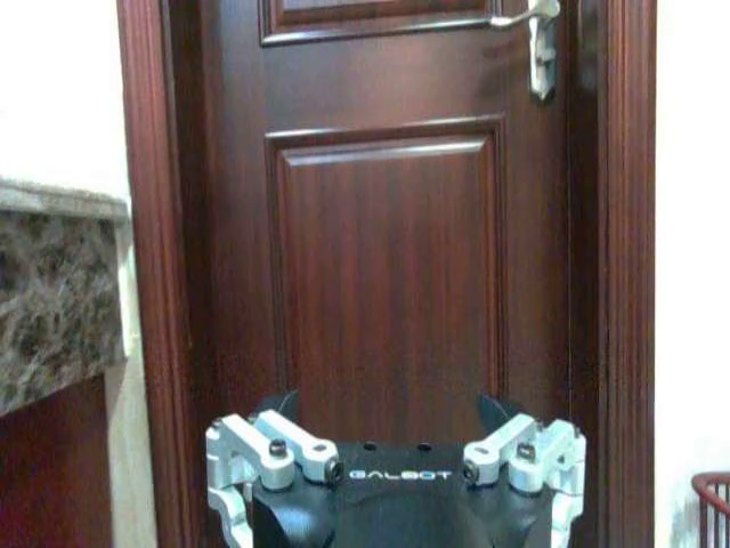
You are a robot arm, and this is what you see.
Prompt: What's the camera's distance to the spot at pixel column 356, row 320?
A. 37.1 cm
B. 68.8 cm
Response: B.

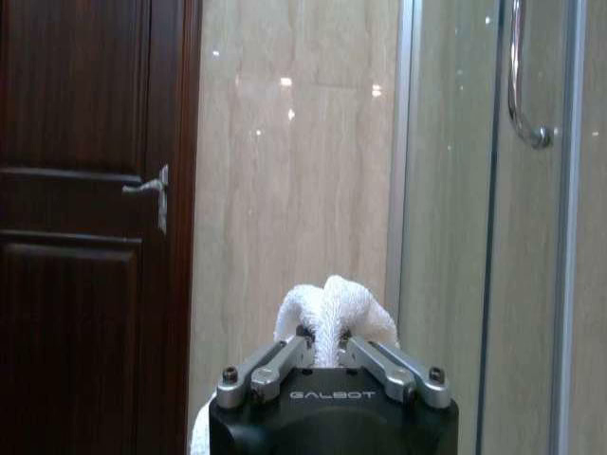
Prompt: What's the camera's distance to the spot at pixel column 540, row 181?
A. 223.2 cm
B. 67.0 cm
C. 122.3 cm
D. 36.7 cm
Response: D.

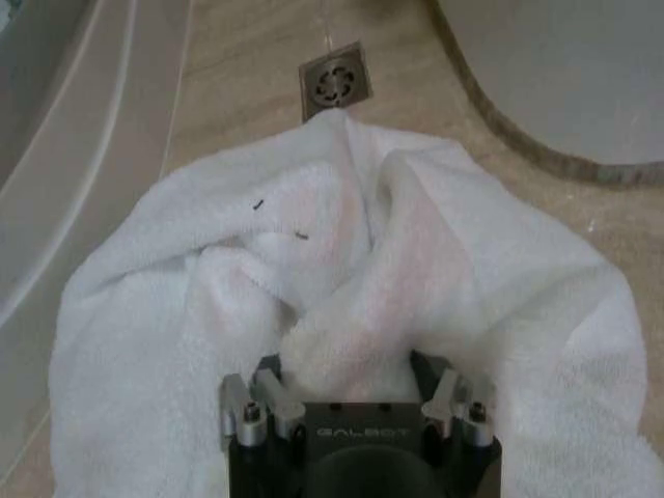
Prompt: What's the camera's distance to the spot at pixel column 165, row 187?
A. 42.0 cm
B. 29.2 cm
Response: B.

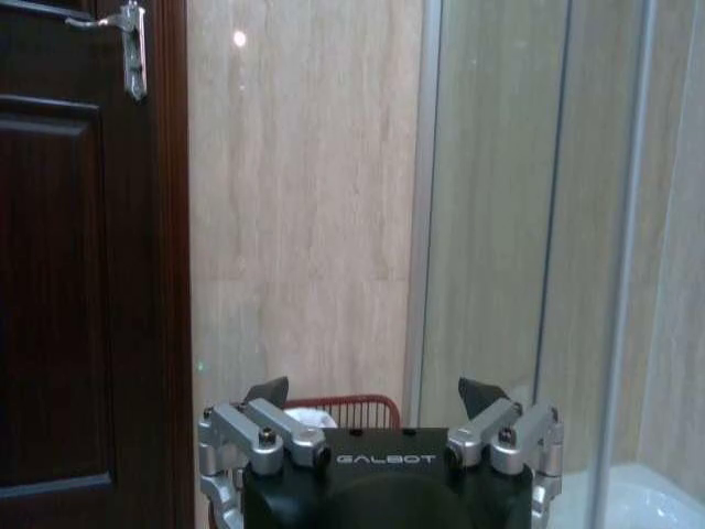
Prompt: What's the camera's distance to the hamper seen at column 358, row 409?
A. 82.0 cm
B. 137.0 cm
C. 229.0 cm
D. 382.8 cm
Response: A.

